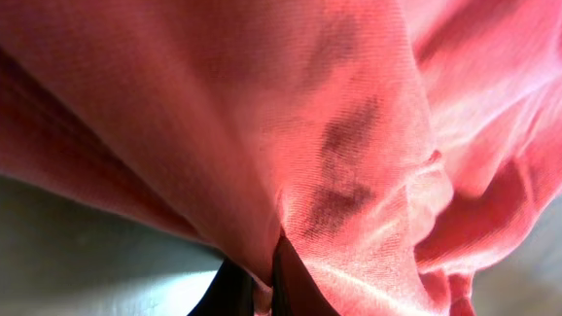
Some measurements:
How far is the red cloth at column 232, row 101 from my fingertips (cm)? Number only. 5
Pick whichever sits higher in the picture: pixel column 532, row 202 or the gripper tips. pixel column 532, row 202
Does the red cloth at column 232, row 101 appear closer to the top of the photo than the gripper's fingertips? yes
